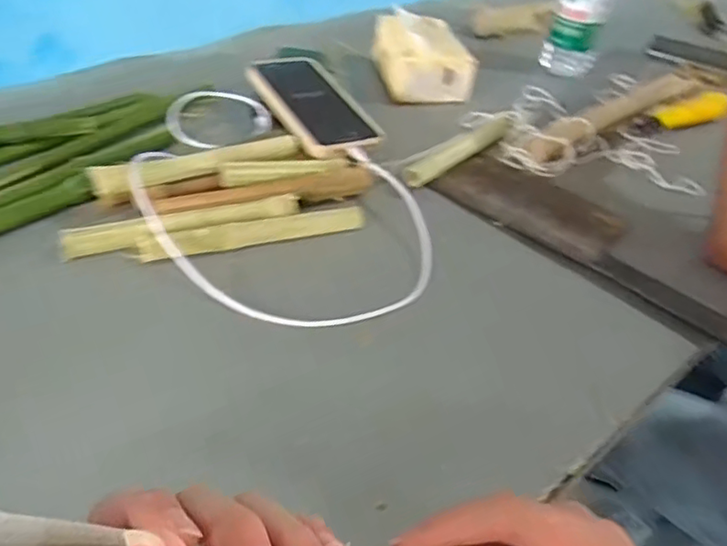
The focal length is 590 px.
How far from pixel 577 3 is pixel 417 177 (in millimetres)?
390

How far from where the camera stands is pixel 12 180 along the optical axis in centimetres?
51.1

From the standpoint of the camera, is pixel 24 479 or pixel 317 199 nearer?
pixel 24 479

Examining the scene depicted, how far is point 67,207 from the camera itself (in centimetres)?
50.7

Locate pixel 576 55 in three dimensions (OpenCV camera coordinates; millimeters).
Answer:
(293, -300, 819)

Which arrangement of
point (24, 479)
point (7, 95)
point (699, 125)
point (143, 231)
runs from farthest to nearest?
point (699, 125) → point (7, 95) → point (143, 231) → point (24, 479)

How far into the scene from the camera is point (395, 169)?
56.3 centimetres

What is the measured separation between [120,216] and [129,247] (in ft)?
0.19

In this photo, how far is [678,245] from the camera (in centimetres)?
53.8

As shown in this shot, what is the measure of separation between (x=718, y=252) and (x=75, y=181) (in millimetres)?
553

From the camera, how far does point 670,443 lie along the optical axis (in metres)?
0.74

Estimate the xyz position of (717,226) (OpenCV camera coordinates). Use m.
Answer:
(0.306, -0.040, 0.515)

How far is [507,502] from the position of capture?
0.25 meters

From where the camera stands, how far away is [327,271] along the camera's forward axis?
0.48 meters

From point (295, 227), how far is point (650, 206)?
352mm

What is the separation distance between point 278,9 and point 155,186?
1.05 metres

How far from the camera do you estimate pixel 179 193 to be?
1.677 feet

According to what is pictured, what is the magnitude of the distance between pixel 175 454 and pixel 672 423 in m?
0.61

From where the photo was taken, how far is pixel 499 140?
656 mm

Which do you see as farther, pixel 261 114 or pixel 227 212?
pixel 261 114

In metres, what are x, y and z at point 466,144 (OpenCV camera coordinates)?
(0.103, -0.129, 0.596)

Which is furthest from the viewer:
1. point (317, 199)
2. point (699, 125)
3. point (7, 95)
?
point (699, 125)

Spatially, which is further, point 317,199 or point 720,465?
point 720,465
